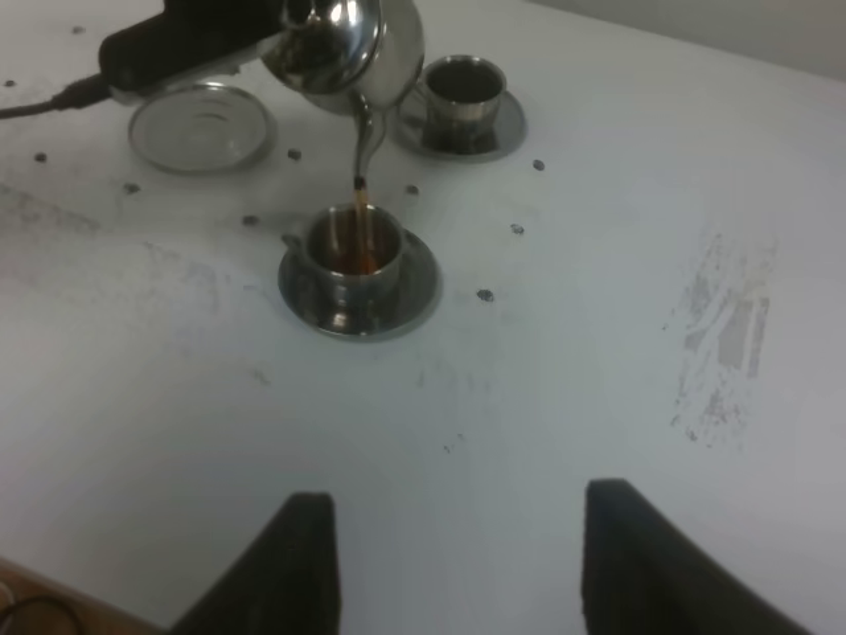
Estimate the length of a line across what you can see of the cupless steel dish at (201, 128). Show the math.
Actual span ≈ 9.9 cm
Edges: (128, 128), (274, 128)
Apparent span = 274 - 128 = 146 px
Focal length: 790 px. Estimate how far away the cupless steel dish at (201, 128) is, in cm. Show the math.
Distance from the camera = focal length * actual span / apparent span = 790 * 9.9 / 146 = 53.6 cm
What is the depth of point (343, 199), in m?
0.53
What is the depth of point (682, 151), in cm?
58.4
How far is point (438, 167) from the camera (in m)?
0.56
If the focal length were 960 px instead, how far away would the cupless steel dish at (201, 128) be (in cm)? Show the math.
Distance from the camera = focal length * actual span / apparent span = 960 * 9.9 / 146 = 65.1 cm
